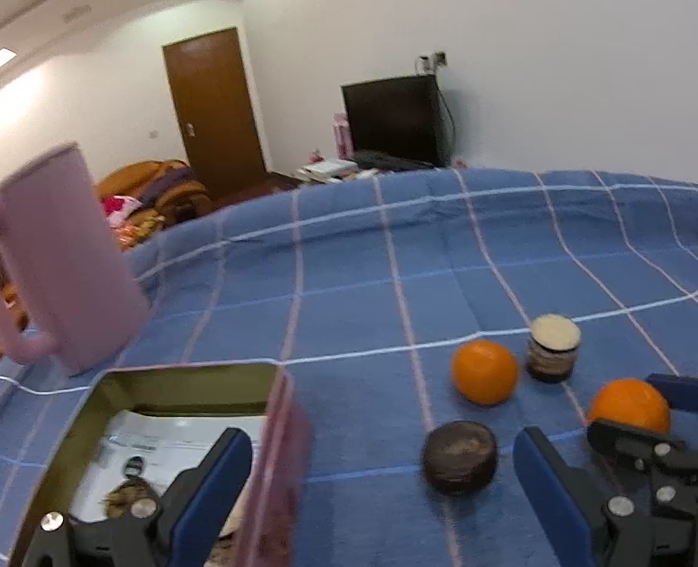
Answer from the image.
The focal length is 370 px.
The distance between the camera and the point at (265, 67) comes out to 11 feet.
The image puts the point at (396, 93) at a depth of 5 feet.
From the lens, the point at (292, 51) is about 9 feet away.
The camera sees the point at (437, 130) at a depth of 5 feet.
